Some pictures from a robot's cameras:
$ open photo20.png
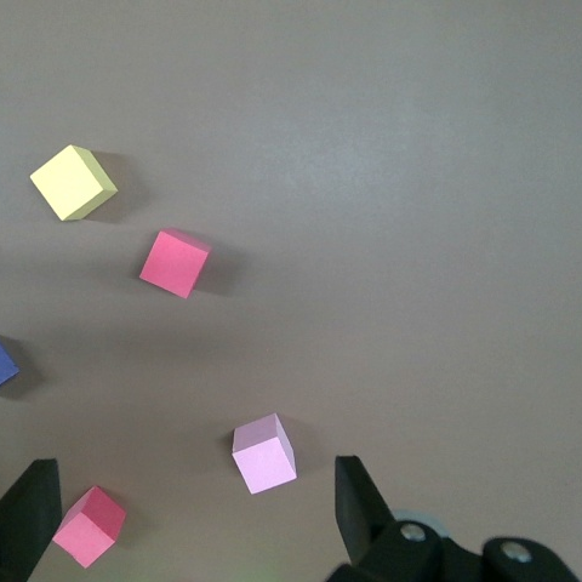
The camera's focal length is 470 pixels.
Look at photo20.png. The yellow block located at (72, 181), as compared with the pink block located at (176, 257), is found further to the left in the image.
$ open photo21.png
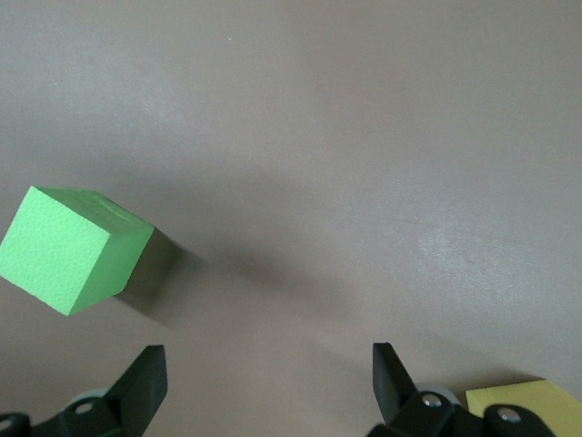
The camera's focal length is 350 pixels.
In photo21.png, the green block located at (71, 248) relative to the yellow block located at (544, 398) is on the left.
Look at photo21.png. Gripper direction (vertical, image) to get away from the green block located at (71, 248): down.
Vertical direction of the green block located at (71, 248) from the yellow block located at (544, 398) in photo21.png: up
